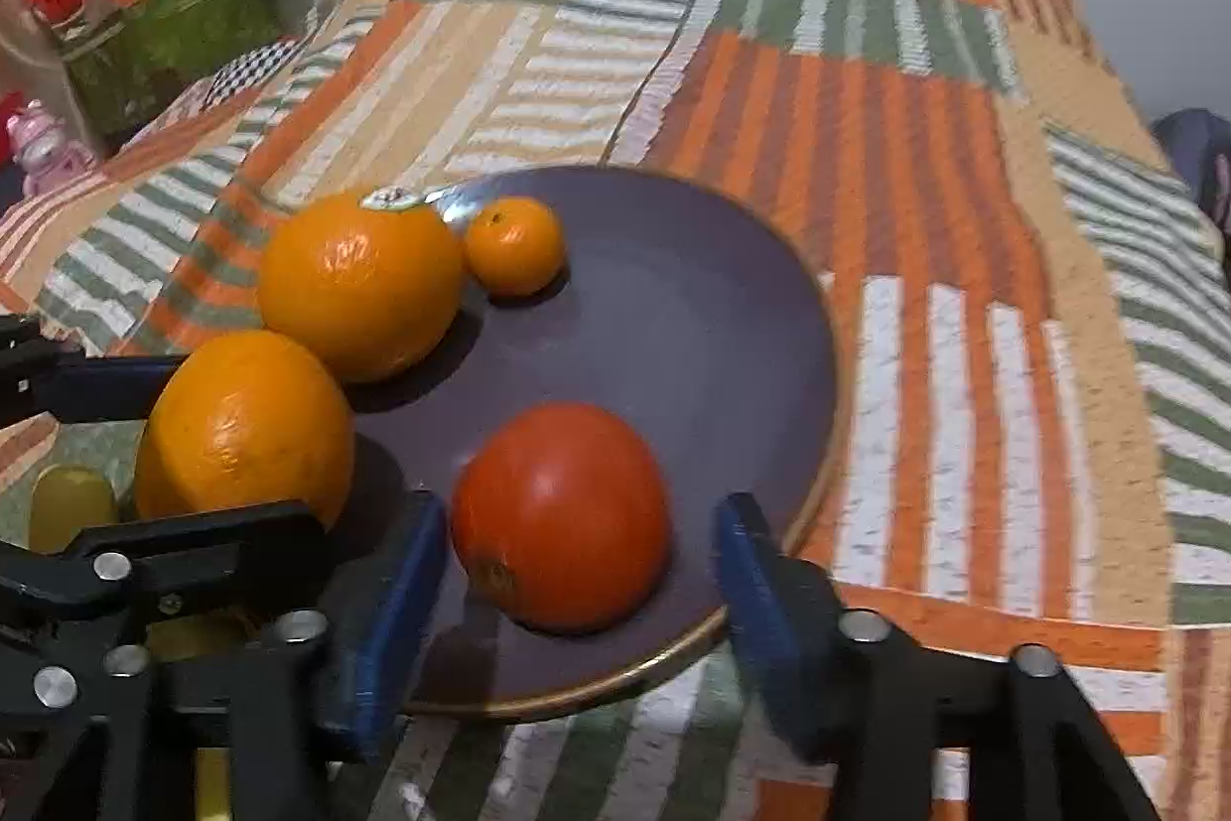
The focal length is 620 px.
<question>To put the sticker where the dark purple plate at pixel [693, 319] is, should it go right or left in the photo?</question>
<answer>right</answer>
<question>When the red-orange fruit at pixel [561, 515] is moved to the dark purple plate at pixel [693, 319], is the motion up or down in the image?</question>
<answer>up</answer>
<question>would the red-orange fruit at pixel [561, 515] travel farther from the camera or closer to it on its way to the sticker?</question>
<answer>farther</answer>
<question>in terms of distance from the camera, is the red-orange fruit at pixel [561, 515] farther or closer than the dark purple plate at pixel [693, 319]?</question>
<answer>closer</answer>
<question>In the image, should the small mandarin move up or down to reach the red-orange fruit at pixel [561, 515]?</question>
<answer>down</answer>
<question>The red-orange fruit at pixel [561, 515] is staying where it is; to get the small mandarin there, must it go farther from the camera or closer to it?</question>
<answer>closer</answer>
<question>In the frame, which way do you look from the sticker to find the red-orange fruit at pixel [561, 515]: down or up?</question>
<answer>down</answer>
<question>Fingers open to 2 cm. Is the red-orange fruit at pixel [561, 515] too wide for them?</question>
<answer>yes</answer>
